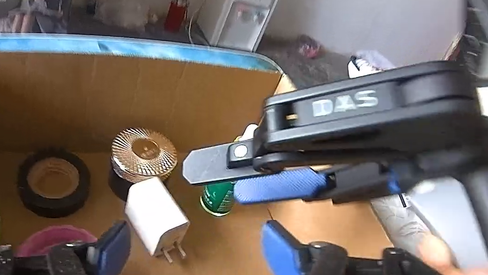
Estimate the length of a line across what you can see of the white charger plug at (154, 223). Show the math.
True size ≈ 4.2 cm
Edges: (137, 234), (180, 207)
Size in pixels = √((180 - 137)² + (234 - 207)²) = 51 px
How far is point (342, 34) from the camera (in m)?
2.042
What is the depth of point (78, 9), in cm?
152.1
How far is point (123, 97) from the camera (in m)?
0.305
